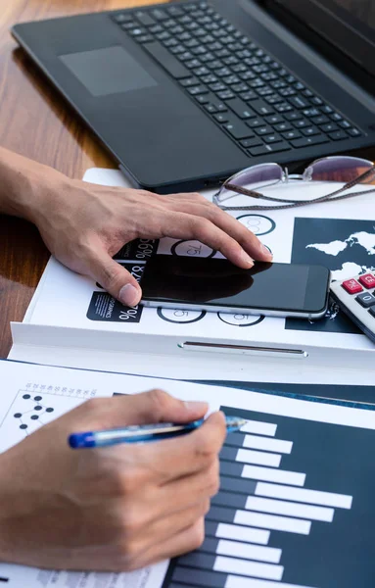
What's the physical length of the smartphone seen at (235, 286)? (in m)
0.144
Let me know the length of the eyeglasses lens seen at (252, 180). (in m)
0.059
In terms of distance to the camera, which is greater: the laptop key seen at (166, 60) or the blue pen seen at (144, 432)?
laptop key
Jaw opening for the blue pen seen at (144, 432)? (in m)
0.011
